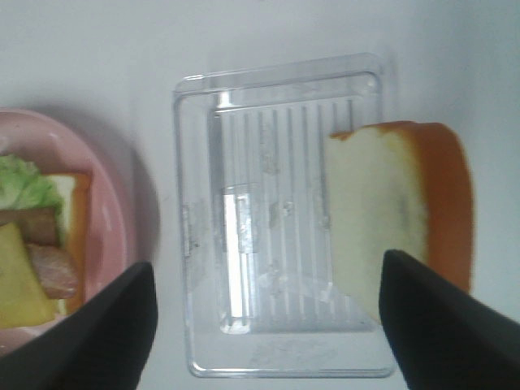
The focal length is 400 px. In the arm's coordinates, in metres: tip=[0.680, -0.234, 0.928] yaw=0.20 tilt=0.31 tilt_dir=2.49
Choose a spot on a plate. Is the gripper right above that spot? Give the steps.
Plate: pixel (31, 136)
Going straight down, the gripper lands at: (306, 191)
Offset right in the image ≈ -0.222 m
Offset up in the image ≈ 0.036 m
Image right, in the arm's axes = (cos(yaw), sin(yaw)) = (cos(0.20), sin(0.20)) = (0.980, 0.199)
Image up, in the arm's axes = (-sin(yaw), cos(yaw)) = (-0.199, 0.980)
Move = offset right × image right + offset up × image up = -0.222 × (0.980, 0.199) + 0.036 × (-0.199, 0.980) = (-0.225, -0.009) m
Target = tip + move = (0.680, -0.234) + (-0.225, -0.009) = (0.455, -0.243) m
Distance to move = √((-0.225)² + (-0.009)²) = 0.225 m
Lined up (within 0.02 m)? 0.225 ≥ 0.02, so no
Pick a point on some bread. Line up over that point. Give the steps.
Bread: pixel (400, 184)
Going straight down, the gripper lands at: (306, 191)
Offset right in the image ≈ 0.047 m
Offset up in the image ≈ 0.022 m
Image right, in the arm's axes = (cos(yaw), sin(yaw)) = (cos(0.20), sin(0.20)) = (0.980, 0.199)
Image up, in the arm's axes = (-sin(yaw), cos(yaw)) = (-0.199, 0.980)
Move = offset right × image right + offset up × image up = 0.047 × (0.980, 0.199) + 0.022 × (-0.199, 0.980) = (0.042, 0.031) m
Target = tip + move = (0.680, -0.234) + (0.042, 0.031) = (0.722, -0.203) m
Distance to move = √(0.042² + 0.031²) = 0.052 m
Lined up to begin with (within 0.02 m)? 0.052 ≥ 0.02, so no
